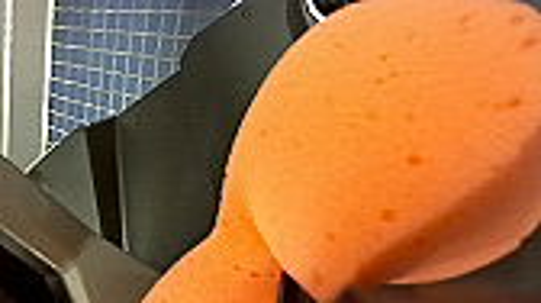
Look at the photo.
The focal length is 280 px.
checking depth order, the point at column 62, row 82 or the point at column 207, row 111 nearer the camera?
The point at column 207, row 111

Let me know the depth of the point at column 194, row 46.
287mm

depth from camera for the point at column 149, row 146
368mm

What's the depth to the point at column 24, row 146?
862mm

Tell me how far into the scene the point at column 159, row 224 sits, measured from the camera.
347mm

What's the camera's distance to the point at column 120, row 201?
388mm

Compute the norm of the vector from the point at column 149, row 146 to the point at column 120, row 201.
91mm

